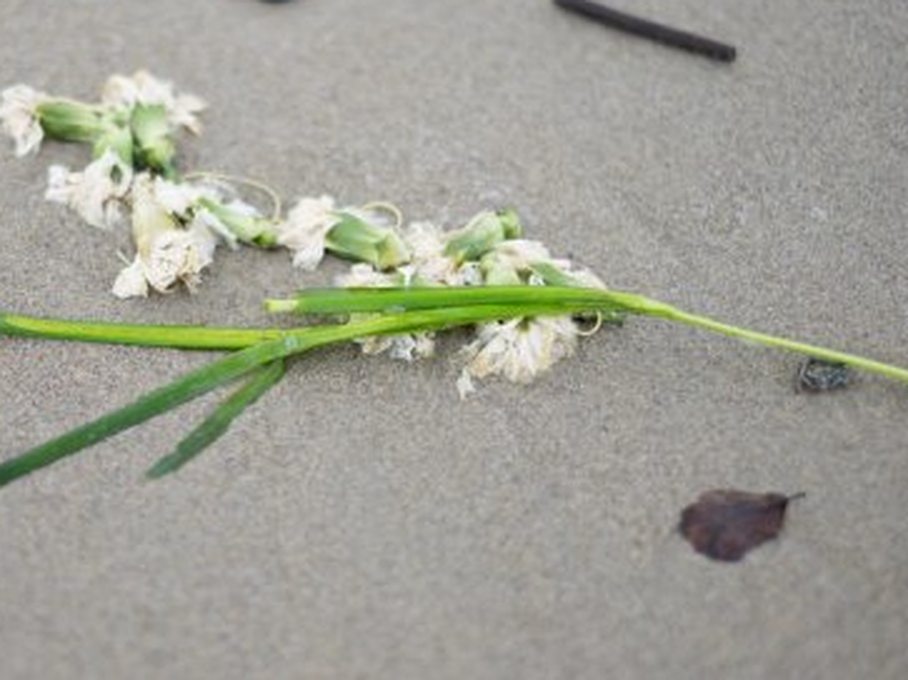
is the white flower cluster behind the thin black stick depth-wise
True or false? False.
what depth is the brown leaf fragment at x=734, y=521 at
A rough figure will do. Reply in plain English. Around 0.52 m.
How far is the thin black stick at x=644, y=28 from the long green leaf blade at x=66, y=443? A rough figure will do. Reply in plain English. 0.30 m or so.
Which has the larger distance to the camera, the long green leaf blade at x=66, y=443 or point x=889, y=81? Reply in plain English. That's point x=889, y=81.
